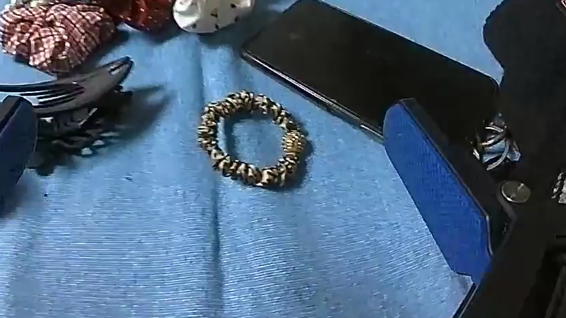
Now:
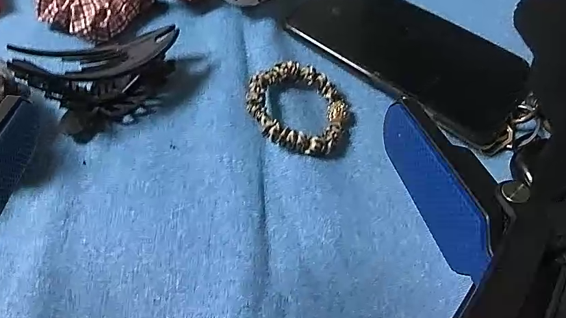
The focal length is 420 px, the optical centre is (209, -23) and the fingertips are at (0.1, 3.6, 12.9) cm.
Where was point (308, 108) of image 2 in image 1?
[262, 139]
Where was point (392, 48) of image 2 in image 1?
[352, 72]
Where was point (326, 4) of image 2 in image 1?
[284, 28]
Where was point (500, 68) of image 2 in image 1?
[466, 88]
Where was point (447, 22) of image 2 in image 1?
[411, 43]
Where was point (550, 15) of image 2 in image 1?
[522, 29]
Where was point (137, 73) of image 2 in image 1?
[94, 106]
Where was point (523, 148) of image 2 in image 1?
[492, 172]
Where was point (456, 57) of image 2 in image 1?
[419, 79]
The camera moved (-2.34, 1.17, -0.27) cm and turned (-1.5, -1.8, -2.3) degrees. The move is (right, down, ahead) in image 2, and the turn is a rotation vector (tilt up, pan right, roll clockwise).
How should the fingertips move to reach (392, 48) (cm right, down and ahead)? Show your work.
Match in image 1: (352, 72)
Lens distortion: too large to triangulate
Estimated depth ≈ 25.0 cm
Right of the camera ≈ 11.8 cm
Down from the camera ≈ 4.5 cm
From the fingertips = (right, down, depth) - fingertips = (11.8, 4.5, 25.0) - (0.1, 3.6, 12.9) = (11.7, 0.9, 12.1) cm
Between the fingers? no
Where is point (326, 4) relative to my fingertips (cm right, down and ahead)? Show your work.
Match in image 1: (284, 28)
Lens distortion: too large to triangulate
Estimated depth ≈ 29.4 cm
Right of the camera ≈ 8.4 cm
Down from the camera ≈ 1.9 cm
From the fingertips = (right, down, depth) - fingertips = (8.4, 1.9, 29.4) - (0.1, 3.6, 12.9) = (8.3, -1.7, 16.5) cm
Between the fingers? no
